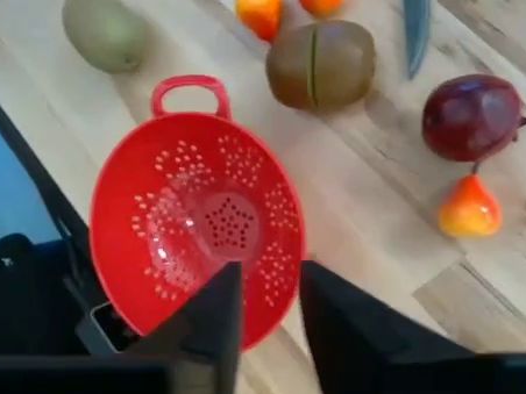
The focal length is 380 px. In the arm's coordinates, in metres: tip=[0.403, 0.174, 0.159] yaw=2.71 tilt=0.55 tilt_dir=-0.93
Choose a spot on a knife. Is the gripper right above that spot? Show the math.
Knife: pixel (420, 24)
Spot straight below the gripper: (374, 216)
Offset right in the picture ≈ 0.023 m
Offset up in the picture ≈ 0.120 m
Picture right, in the arm's axes = (cos(yaw), sin(yaw)) = (cos(2.71), sin(2.71)) = (-0.908, 0.418)
Picture up, in the arm's axes = (-sin(yaw), cos(yaw)) = (-0.418, -0.908)
Move = offset right * picture right + offset up * picture up = 0.023 * (-0.908, 0.418) + 0.120 * (-0.418, -0.908) = (-0.071, -0.099) m
New position = tip + move = (0.403, 0.174) + (-0.071, -0.099) = (0.332, 0.075) m
Length of the move = sqrt((-0.071)^2 + (-0.099)^2) = 0.122 m
Lined up (within 0.02 m)? 0.122 >= 0.02, so no
